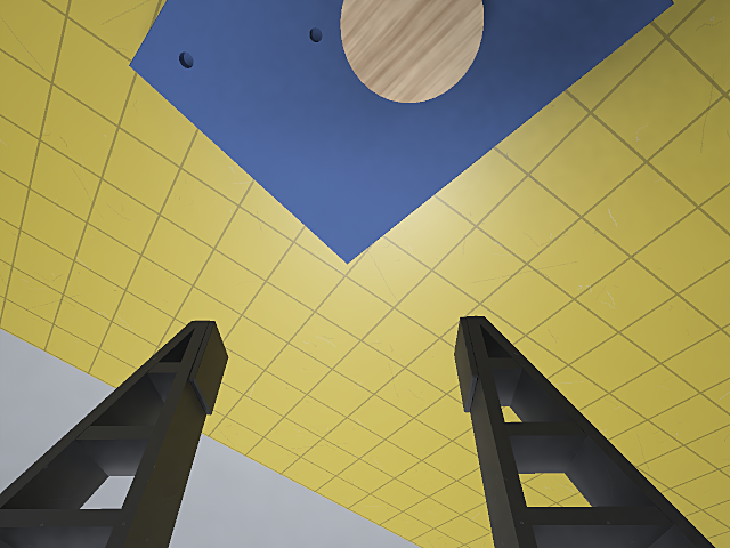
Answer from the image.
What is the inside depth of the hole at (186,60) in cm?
0.4 cm.
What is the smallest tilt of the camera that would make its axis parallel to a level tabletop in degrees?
55°.
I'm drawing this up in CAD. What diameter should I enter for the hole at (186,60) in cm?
0.6 cm.
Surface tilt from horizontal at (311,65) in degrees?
0°.
